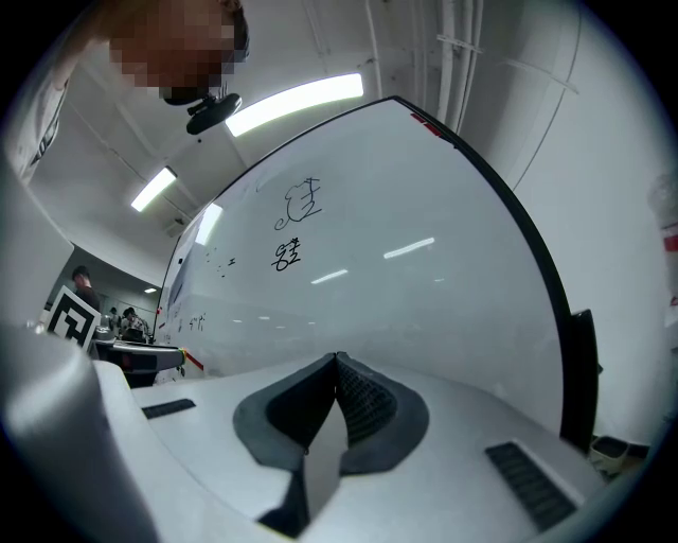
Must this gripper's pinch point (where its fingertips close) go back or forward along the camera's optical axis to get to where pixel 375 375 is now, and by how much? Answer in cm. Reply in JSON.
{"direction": "back", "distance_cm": 2.8}

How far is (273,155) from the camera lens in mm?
412

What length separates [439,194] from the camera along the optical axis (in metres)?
0.151

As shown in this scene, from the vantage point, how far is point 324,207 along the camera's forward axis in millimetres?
215

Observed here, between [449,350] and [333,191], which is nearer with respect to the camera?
[449,350]

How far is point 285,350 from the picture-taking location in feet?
0.526

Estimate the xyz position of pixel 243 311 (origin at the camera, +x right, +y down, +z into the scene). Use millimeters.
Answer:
(-142, 58, 212)

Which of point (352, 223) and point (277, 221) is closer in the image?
point (352, 223)

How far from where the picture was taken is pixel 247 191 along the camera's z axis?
378mm

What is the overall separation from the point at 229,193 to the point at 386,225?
0.570m

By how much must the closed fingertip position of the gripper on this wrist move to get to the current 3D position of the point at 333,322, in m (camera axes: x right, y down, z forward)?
(0.001, -0.004, 0.044)

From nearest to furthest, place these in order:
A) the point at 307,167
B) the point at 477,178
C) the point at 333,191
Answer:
the point at 477,178 → the point at 333,191 → the point at 307,167

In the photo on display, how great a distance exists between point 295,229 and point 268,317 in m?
0.127

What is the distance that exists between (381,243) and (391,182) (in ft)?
0.297

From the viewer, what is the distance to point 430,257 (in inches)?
5.28

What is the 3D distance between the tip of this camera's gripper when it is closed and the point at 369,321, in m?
0.046

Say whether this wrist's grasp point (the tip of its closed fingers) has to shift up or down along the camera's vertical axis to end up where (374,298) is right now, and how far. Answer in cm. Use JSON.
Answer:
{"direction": "up", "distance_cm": 2.9}

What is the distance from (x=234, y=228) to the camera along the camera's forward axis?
324 mm

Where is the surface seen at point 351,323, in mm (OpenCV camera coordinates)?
(11, 48, 143)

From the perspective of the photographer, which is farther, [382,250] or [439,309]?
[382,250]

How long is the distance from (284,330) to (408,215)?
0.186 meters

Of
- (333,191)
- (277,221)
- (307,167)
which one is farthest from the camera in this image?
(307,167)

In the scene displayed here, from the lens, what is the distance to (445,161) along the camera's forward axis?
16.2cm

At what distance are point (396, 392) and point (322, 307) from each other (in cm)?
11.0

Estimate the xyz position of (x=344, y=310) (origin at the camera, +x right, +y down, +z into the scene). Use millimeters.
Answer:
(5, 37, 150)

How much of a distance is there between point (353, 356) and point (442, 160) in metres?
0.256

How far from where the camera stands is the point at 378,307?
13.8 cm
